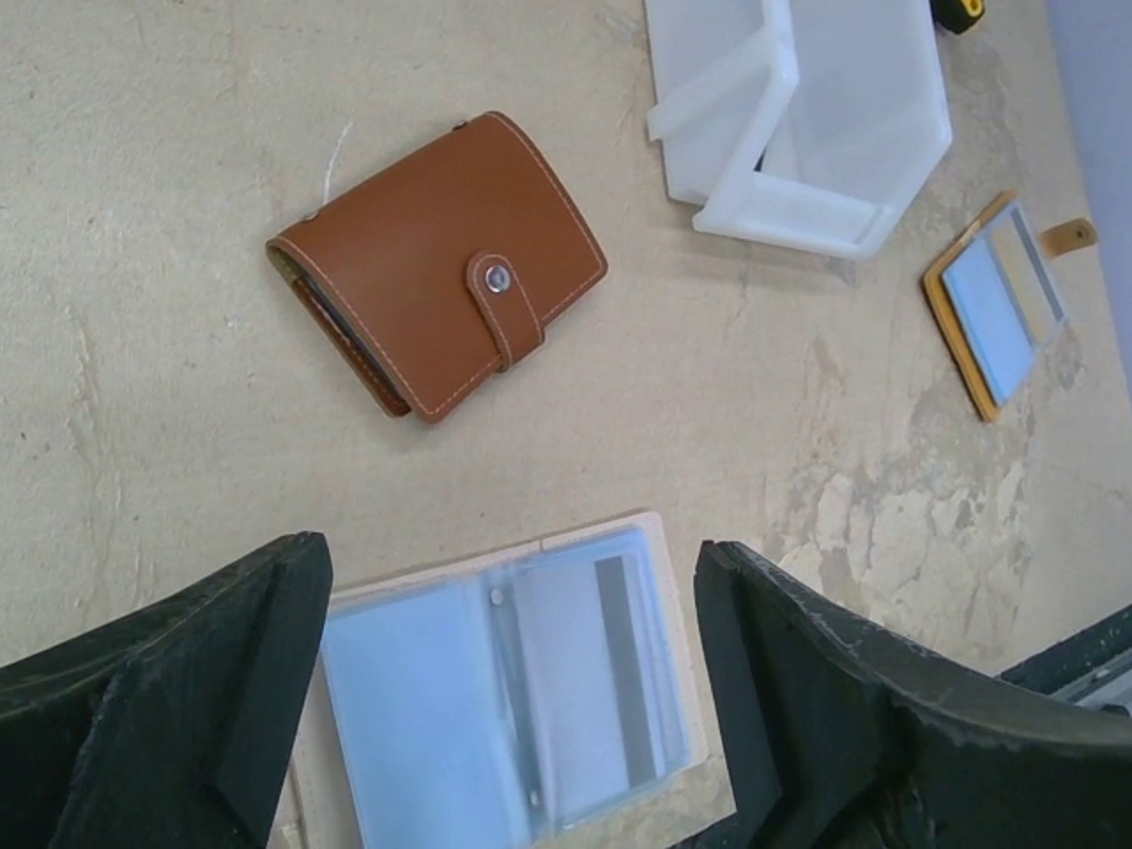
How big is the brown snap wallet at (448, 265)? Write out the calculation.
True size ≈ 7.9 cm
Edges: (380, 172), (519, 360)
Size in pixels = sqrt((519 - 380)^2 + (360 - 172)^2) = 234 px
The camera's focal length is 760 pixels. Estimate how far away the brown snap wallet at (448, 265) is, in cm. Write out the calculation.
Distance = focal length * true size / size in pixels = 760 * 7.9 / 234 = 25.7 cm
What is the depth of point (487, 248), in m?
0.269
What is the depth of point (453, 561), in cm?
26.7
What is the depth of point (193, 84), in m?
0.243
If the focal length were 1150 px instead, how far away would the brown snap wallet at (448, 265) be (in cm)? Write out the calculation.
Distance = focal length * true size / size in pixels = 1150 * 7.9 / 234 = 38.8 cm
